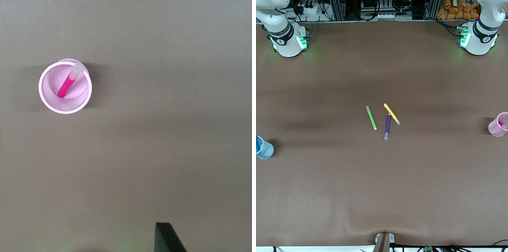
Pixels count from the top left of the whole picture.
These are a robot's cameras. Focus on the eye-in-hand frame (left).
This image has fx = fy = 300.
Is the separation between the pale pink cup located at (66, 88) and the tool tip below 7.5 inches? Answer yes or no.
No
